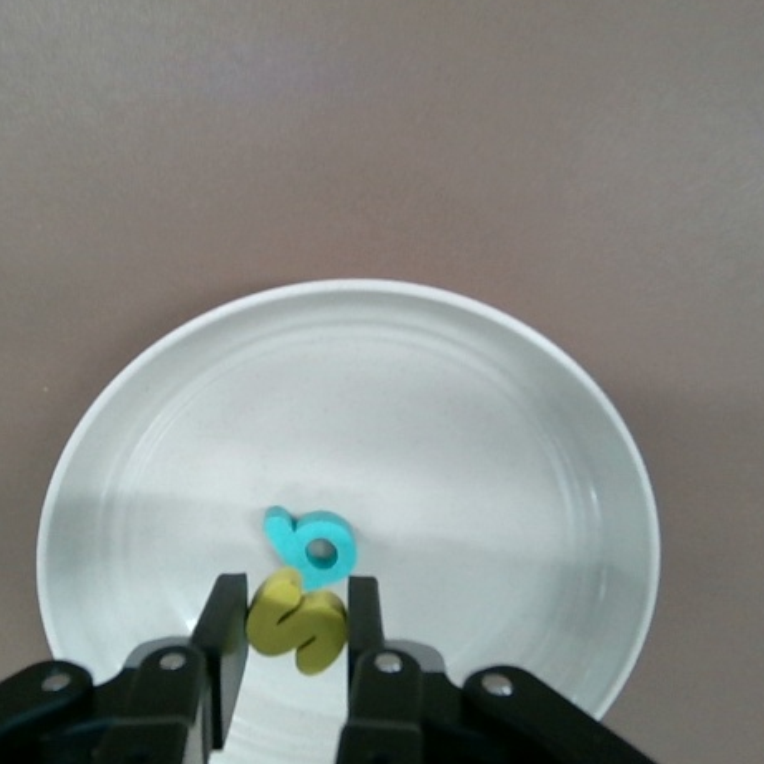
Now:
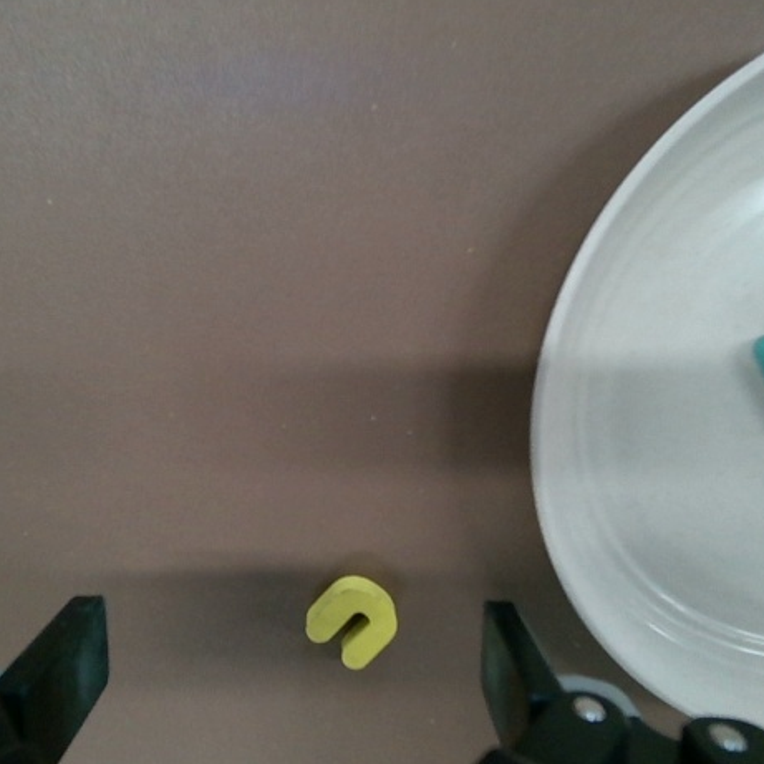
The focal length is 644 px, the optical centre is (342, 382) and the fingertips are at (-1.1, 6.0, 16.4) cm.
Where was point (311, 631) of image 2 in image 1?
out of view
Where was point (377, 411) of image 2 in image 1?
out of view
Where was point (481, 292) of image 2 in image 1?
[52, 424]
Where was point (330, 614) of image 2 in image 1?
out of view
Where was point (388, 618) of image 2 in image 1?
out of view
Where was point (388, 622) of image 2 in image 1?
out of view
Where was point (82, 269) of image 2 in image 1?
out of view
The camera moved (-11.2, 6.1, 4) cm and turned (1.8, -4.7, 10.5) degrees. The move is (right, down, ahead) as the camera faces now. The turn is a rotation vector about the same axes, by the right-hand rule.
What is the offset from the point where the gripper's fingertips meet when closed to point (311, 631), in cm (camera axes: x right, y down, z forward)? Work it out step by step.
Same point in image 1: out of view, so can't triangulate
Depth ≈ 19.2 cm
Right of the camera = (x − centre x) × depth / focal length = (311 − 342) × 19.2 / 644 = -0.9 cm
Down from the camera = (y − centre y) × depth / focal length = (631 − 382) × 19.2 / 644 = 7.4 cm
From the fingertips = (right, down, depth) − fingertips = (-0.9, 7.4, 19.2) − (-1.1, 6.0, 16.4) = (0.2, 1.4, 2.8) cm
Between the fingers? no
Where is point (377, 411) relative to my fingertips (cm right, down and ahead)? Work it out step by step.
Same point in image 1: out of view, so can't triangulate
Depth ≈ 18.4 cm
Right of the camera = (x − centre x) × depth / focal length = (377 − 342) × 18.4 / 644 = 1.0 cm
Down from the camera = (y − centre y) × depth / focal length = (411 − 382) × 18.4 / 644 = 0.8 cm
From the fingertips = (right, down, depth) − fingertips = (1.0, 0.8, 18.4) − (-1.1, 6.0, 16.4) = (2.1, -5.2, 2.0) cm
Between the fingers? no
